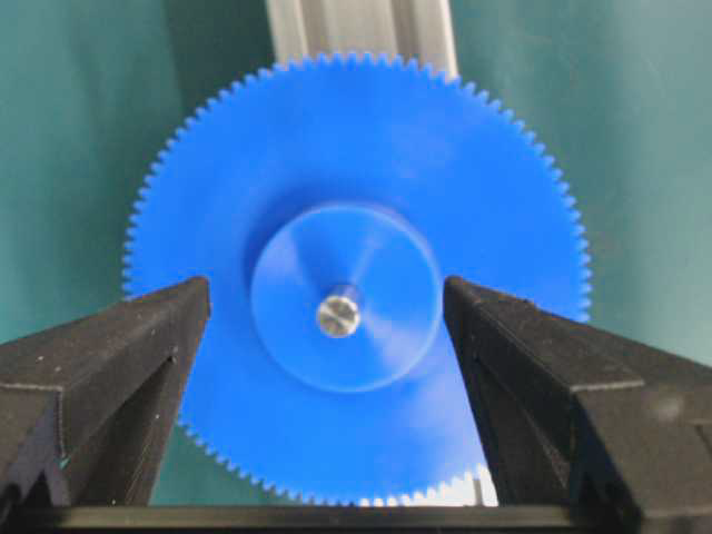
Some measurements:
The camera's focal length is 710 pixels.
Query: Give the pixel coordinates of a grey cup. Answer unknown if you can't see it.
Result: unknown
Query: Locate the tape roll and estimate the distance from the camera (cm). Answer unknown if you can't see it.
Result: unknown
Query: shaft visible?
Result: yes
